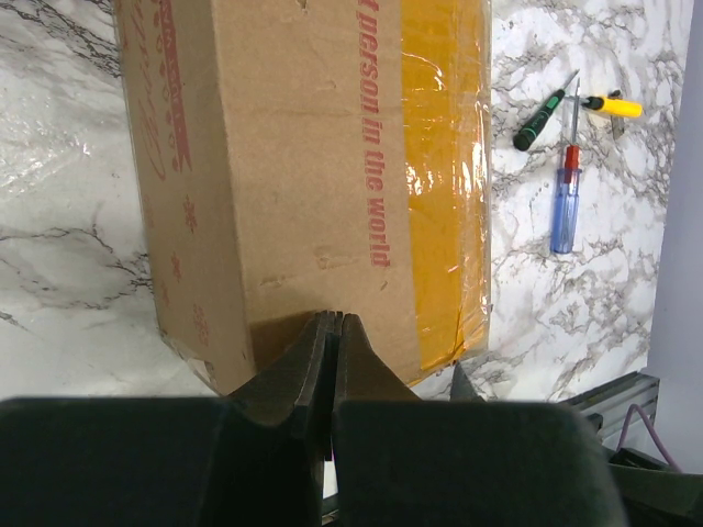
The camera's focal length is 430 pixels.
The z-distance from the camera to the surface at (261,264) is 12.9 cm.
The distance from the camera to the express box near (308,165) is 13.4 cm.
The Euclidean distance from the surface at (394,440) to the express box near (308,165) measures 11.3 cm.
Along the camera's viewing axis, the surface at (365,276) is 15.2 cm out.
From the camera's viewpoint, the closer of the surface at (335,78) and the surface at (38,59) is the surface at (335,78).
